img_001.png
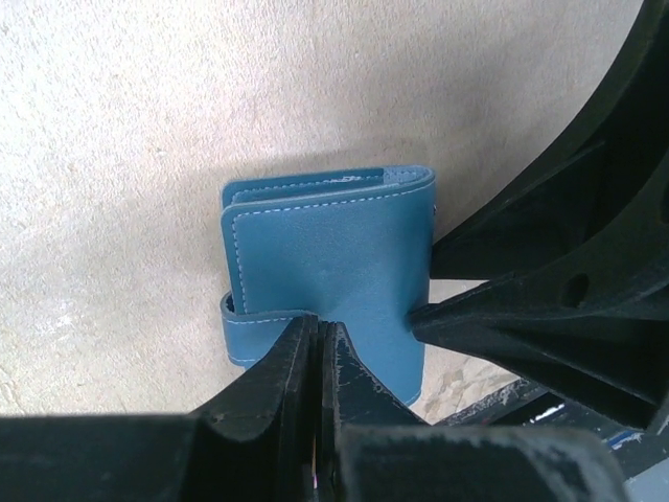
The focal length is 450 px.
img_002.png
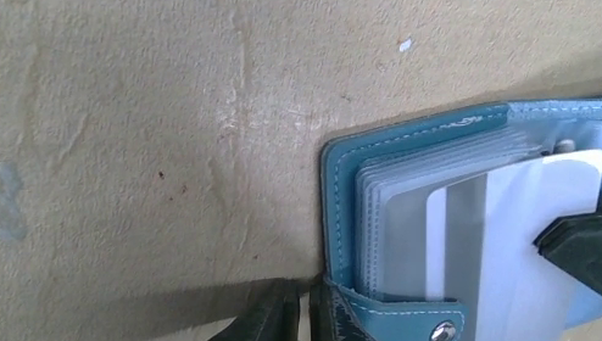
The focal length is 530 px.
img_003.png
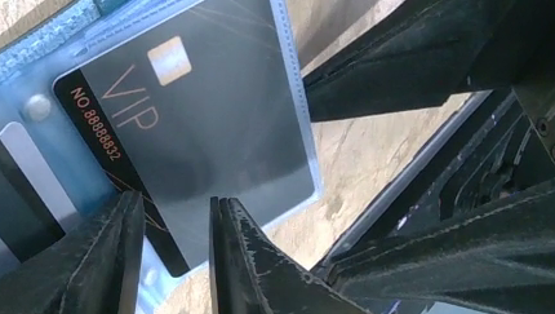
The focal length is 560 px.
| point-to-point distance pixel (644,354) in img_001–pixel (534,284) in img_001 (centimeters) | 4 |
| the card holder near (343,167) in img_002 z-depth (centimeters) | 13 |
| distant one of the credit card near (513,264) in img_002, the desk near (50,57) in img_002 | credit card |
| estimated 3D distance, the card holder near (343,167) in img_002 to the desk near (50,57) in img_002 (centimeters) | 7 |
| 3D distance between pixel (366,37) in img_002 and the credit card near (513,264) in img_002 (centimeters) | 9 |
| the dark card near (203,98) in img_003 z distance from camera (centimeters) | 14 |
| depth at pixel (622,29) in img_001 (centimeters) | 17 |
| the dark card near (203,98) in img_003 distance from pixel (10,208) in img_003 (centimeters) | 5 |
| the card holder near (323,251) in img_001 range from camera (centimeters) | 15 |
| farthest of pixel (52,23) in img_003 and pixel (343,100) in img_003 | pixel (343,100) in img_003 |
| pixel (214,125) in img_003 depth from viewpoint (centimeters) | 15 |
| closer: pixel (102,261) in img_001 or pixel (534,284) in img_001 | pixel (534,284) in img_001 |
